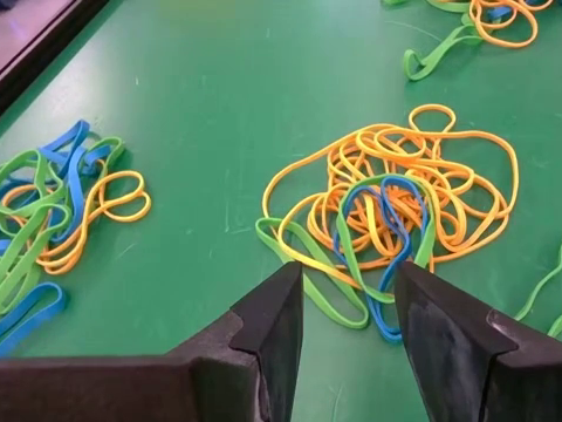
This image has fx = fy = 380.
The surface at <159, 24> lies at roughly 39.2 cm from the camera.
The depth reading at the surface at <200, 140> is 27.7 cm.
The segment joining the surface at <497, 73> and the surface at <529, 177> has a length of 9.0 cm.
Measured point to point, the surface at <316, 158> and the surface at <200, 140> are 9.0 cm apart.
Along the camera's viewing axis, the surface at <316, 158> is 23.9 cm out.
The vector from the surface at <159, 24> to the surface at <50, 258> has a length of 26.4 cm.
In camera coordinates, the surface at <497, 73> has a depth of 24.4 cm.
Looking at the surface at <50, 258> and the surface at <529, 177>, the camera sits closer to the surface at <529, 177>.
